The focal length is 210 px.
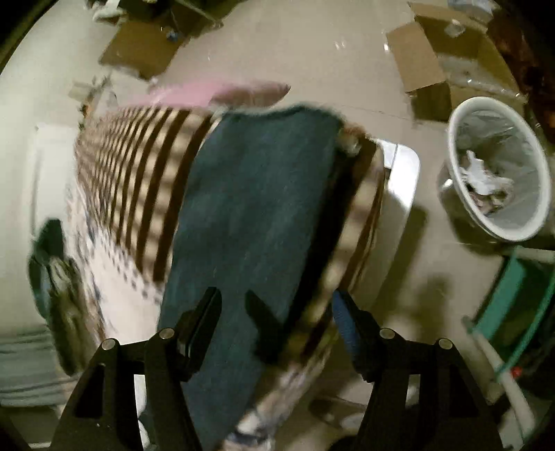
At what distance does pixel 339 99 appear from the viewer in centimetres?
65.5

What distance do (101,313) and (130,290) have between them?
0.695 feet

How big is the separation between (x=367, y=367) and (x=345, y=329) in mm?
27

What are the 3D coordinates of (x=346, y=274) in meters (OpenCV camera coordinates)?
(0.042, 0.023, 0.118)

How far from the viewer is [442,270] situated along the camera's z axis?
48.3cm

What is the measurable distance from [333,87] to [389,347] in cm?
88.3

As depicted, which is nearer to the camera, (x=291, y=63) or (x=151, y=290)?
(x=151, y=290)

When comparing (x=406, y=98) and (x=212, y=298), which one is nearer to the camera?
(x=212, y=298)

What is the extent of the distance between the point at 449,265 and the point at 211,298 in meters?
0.671

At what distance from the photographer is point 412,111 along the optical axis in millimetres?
526

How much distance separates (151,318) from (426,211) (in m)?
0.700

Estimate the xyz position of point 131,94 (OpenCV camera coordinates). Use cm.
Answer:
(-124.3, -122.6, 123.7)

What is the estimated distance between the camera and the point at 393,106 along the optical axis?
0.558 m

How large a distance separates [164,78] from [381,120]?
187.9cm

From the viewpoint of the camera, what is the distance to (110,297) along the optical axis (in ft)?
0.942

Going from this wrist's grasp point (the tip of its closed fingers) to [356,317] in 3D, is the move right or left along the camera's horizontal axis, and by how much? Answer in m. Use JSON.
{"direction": "right", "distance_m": 0.035}

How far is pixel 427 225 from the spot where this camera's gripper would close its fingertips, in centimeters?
59.7

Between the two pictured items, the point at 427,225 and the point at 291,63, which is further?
the point at 291,63

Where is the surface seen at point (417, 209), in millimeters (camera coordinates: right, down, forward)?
(428, -78, 529)

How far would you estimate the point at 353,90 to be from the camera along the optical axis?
2.048 feet

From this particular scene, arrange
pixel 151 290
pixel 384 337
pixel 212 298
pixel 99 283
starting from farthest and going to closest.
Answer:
1. pixel 99 283
2. pixel 151 290
3. pixel 212 298
4. pixel 384 337

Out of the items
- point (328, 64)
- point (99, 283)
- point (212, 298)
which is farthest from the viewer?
point (328, 64)

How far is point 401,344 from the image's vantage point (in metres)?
0.062

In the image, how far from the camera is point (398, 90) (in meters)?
0.537

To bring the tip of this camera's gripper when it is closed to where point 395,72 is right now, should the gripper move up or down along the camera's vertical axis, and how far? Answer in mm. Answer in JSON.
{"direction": "up", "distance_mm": 652}

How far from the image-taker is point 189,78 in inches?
45.17

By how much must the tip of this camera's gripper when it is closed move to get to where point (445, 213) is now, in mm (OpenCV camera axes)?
(509, -102, 353)
